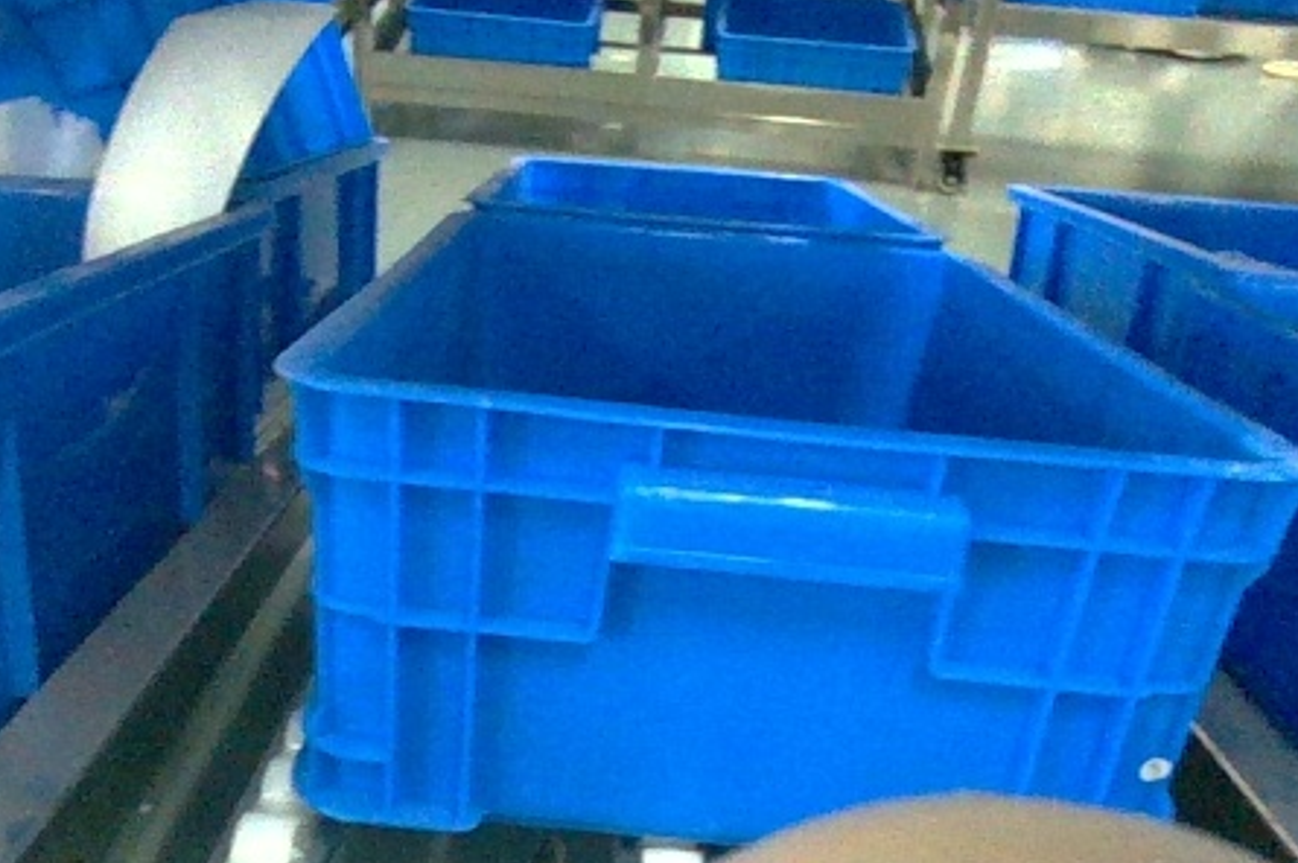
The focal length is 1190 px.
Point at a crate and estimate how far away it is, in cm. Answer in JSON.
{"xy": [719, 535], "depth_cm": 34.2}
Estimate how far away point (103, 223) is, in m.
0.670
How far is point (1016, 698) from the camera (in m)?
0.381
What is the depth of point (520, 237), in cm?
73.8
